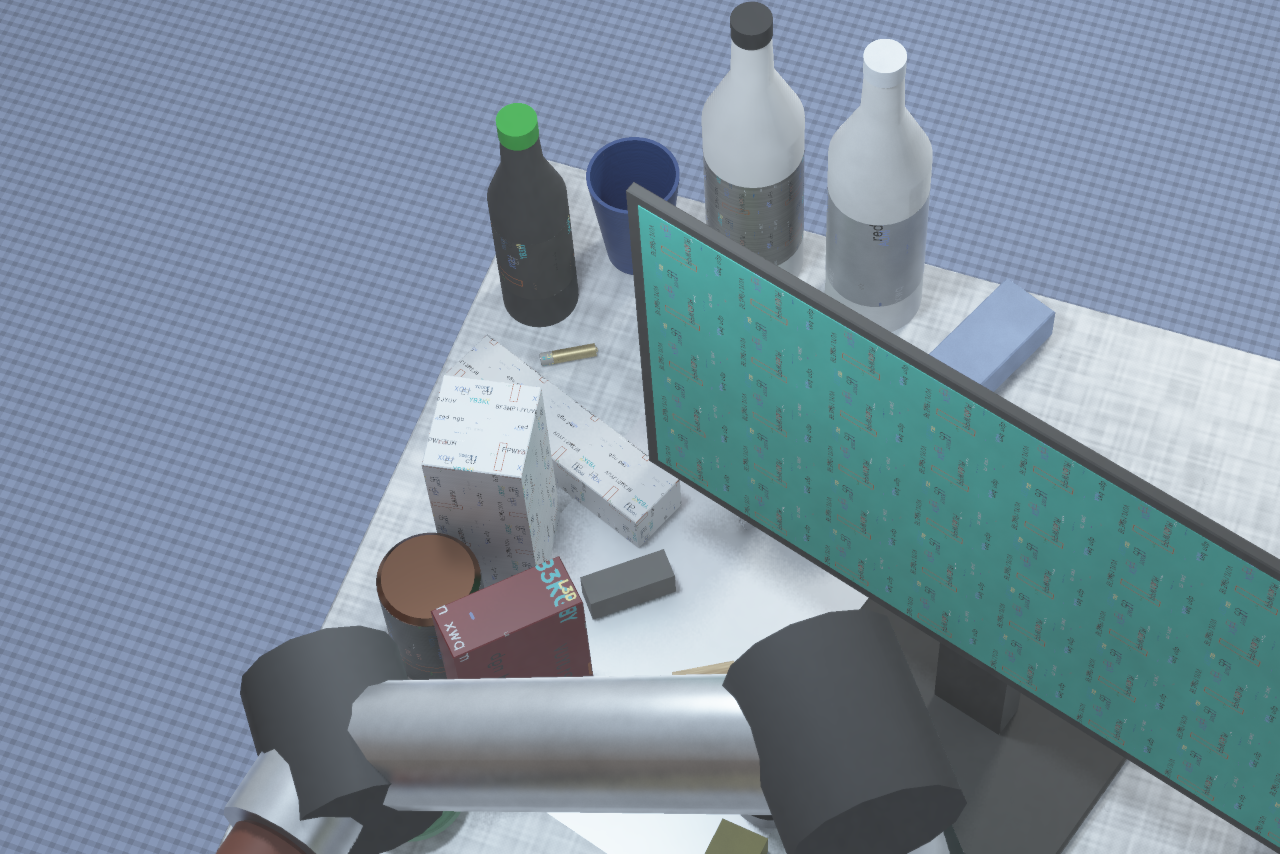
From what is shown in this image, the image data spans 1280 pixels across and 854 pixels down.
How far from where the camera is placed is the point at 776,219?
82.37 inches

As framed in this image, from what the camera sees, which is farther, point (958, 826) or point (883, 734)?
point (958, 826)

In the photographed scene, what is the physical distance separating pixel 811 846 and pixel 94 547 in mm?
1701

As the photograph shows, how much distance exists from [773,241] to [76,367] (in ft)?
4.012

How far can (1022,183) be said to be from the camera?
10.372 feet

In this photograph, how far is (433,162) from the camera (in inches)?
126.53

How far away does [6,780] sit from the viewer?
284.3 cm

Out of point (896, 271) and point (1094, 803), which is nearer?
point (1094, 803)

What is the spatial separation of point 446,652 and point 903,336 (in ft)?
1.612

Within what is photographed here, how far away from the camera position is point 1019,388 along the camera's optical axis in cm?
212.7

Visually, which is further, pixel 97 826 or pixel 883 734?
pixel 97 826

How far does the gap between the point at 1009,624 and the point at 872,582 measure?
4.76 inches

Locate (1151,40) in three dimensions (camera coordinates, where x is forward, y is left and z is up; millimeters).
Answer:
(3256, -600, 454)

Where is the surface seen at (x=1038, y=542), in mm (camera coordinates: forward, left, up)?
(1690, -243, -70)

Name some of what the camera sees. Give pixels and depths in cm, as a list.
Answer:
- monitor (968, 545): 175.4 cm

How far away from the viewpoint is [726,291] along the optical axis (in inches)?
67.05

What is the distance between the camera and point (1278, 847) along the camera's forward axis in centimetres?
179.8

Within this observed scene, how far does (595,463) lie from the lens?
2064mm
